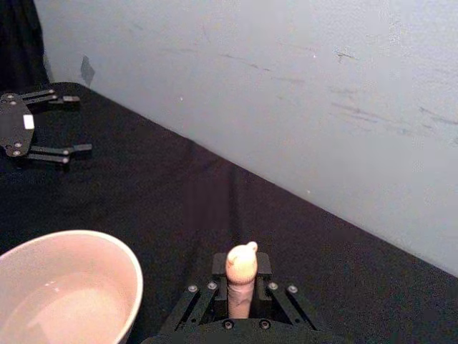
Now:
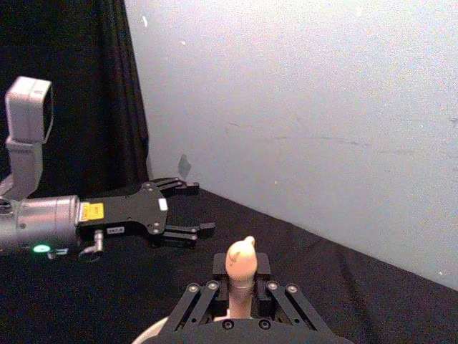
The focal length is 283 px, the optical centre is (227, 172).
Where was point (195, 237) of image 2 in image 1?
[66, 160]
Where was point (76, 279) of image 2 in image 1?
out of view
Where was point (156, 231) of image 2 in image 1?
[17, 153]
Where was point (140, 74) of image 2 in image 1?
out of view
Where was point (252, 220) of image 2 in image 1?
[153, 136]
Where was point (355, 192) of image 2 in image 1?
[251, 116]
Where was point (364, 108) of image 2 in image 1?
[266, 28]
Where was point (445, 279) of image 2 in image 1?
[310, 196]
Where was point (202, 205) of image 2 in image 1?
[106, 118]
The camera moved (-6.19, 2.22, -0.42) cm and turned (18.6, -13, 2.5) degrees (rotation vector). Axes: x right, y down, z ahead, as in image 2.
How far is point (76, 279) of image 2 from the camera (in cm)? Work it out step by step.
Same point in image 1: out of view, so can't triangulate
Depth ≈ 41.9 cm
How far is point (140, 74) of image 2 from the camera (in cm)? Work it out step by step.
Same point in image 1: out of view, so can't triangulate
Depth ≈ 89.5 cm
